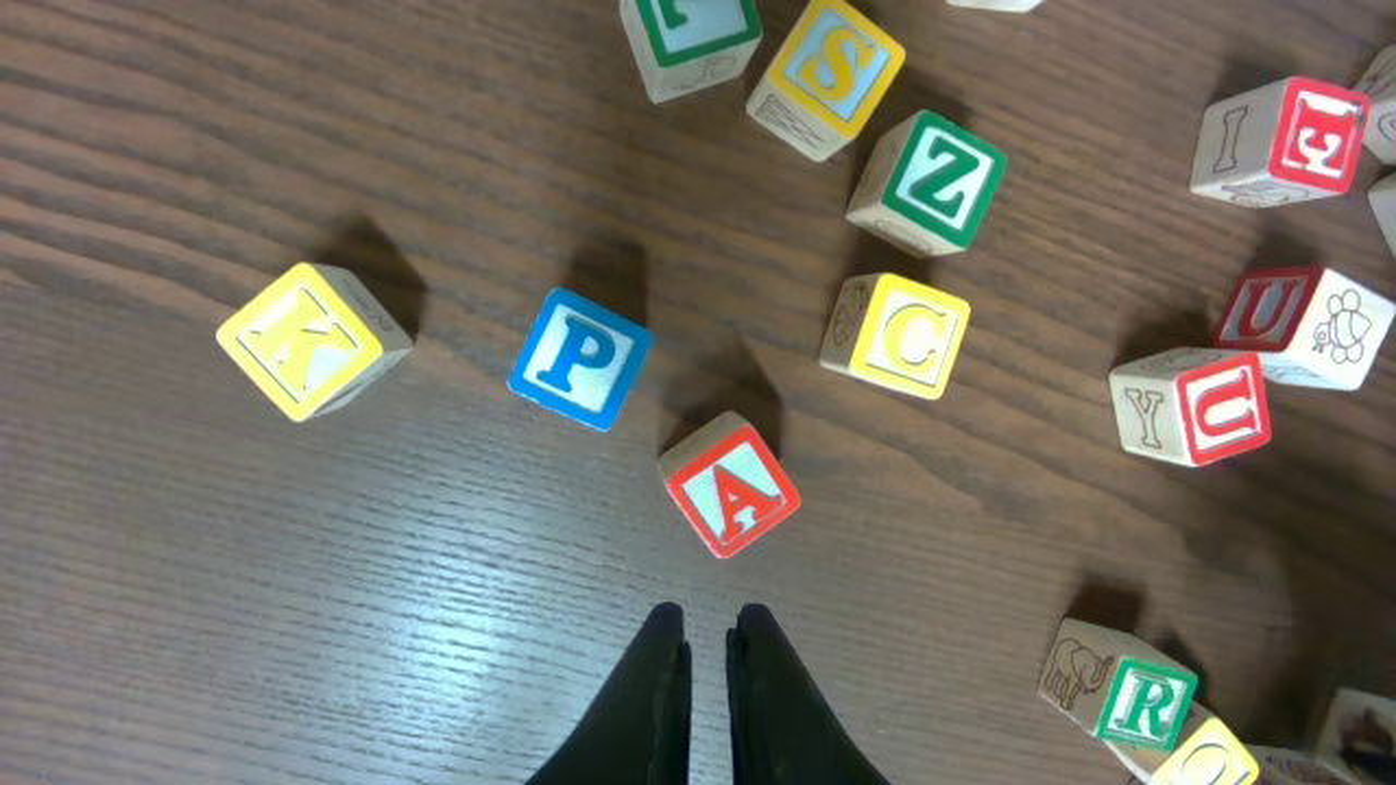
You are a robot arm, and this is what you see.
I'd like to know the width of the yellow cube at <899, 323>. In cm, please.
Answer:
3.8 centimetres.
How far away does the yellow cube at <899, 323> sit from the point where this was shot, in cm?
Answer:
20.1 centimetres.
